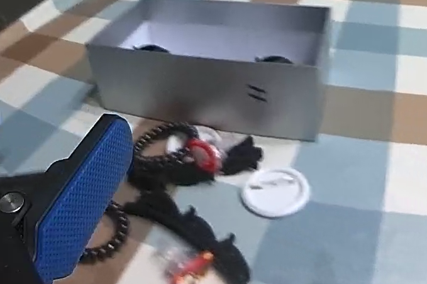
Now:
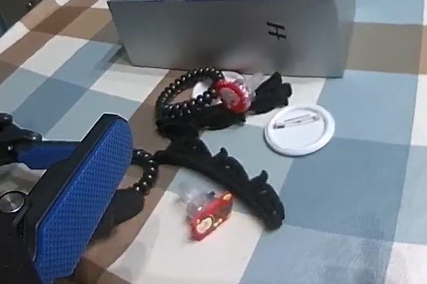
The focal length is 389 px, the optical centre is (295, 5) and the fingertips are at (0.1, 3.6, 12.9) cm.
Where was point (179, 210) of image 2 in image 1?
[157, 264]
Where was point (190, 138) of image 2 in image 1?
[160, 193]
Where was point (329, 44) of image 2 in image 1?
[307, 109]
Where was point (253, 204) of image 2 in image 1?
[220, 265]
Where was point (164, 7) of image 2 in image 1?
[142, 56]
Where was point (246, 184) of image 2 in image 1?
[214, 245]
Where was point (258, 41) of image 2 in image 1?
[236, 99]
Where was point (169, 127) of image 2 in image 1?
[140, 179]
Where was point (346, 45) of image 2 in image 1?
[321, 109]
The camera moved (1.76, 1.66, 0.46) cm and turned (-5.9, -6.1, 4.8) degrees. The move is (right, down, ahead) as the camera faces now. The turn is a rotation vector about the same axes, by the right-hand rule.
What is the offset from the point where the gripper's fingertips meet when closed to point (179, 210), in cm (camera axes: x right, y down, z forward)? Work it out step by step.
Match in image 1: (157, 264)
Lens distortion: too large to triangulate
Estimated depth ≈ 18.4 cm
Right of the camera ≈ -6.3 cm
Down from the camera ≈ 11.2 cm
Offset = (right, down, depth) − fingertips = (-6.3, 11.2, 18.4) − (0.1, 3.6, 12.9) = (-6.4, 7.6, 5.5) cm
Between the fingers? no
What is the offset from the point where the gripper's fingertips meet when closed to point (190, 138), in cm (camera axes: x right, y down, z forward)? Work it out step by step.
Match in image 1: (160, 193)
Lens distortion: too large to triangulate
Estimated depth ≈ 21.9 cm
Right of the camera ≈ -6.4 cm
Down from the camera ≈ 8.0 cm
Offset = (right, down, depth) − fingertips = (-6.4, 8.0, 21.9) − (0.1, 3.6, 12.9) = (-6.5, 4.4, 9.0) cm
Between the fingers? no
